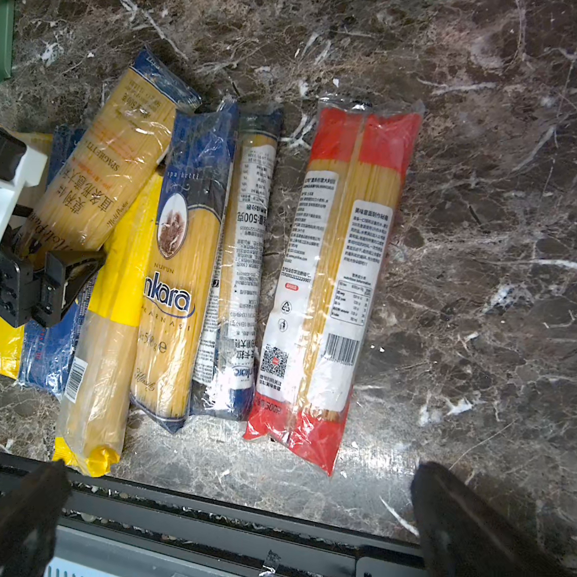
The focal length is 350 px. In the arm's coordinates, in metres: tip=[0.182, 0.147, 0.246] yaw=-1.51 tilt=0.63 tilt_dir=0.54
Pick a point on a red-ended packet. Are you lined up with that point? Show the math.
Red-ended packet: pixel (336, 283)
Spot straight below the gripper: (312, 366)
Error right in the image ≈ 0.022 m
Error up in the image ≈ 0.065 m
Image right, in the arm's axes = (cos(yaw), sin(yaw)) = (cos(-1.51), sin(-1.51)) = (0.061, -0.998)
Image up, in the arm's axes = (-sin(yaw), cos(yaw)) = (0.998, 0.061)
Move = error right · image right + error up · image up = 0.022 · (0.061, -0.998) + 0.065 · (0.998, 0.061) = (0.066, -0.018) m
Target = tip + move = (0.182, 0.147) + (0.066, -0.018) = (0.248, 0.129) m
Distance to move = √(0.066² + (-0.018)²) = 0.068 m
Lined up (within 0.02 m)? 0.068 ≥ 0.02, so no
